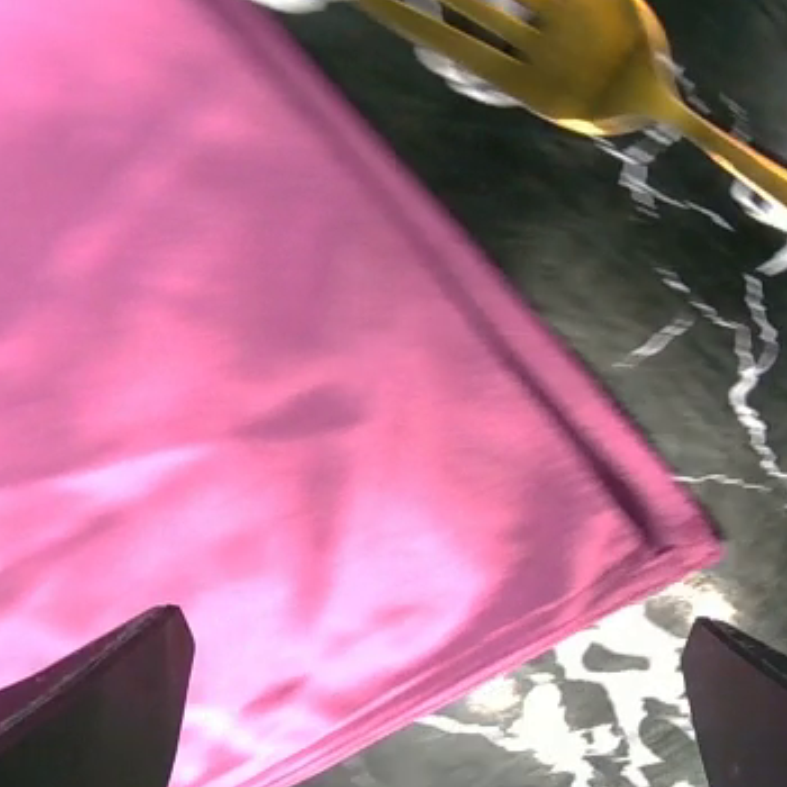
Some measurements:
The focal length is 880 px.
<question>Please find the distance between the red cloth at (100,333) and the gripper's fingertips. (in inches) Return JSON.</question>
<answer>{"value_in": 4.5}</answer>
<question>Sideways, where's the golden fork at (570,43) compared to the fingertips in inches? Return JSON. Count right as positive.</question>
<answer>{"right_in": 0.9}</answer>
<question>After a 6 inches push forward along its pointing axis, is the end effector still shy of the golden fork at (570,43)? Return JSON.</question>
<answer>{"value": false}</answer>
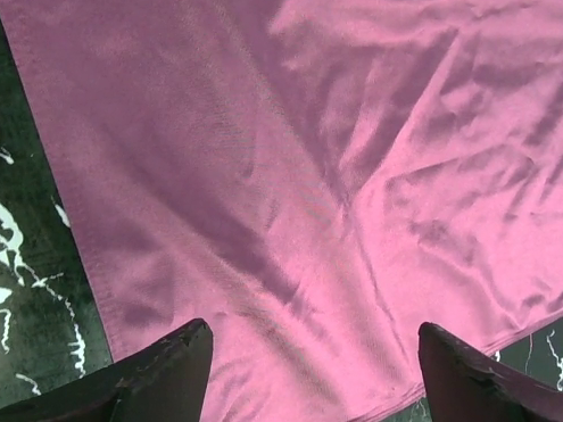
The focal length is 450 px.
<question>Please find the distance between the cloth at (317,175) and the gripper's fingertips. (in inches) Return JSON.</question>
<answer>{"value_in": 4.3}</answer>
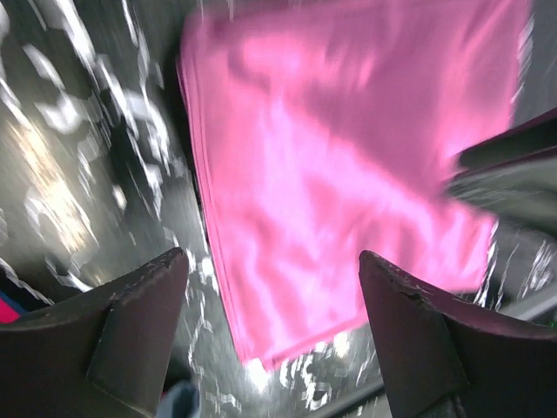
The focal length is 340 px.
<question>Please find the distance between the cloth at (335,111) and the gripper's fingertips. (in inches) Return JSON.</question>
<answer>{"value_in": 4.5}</answer>
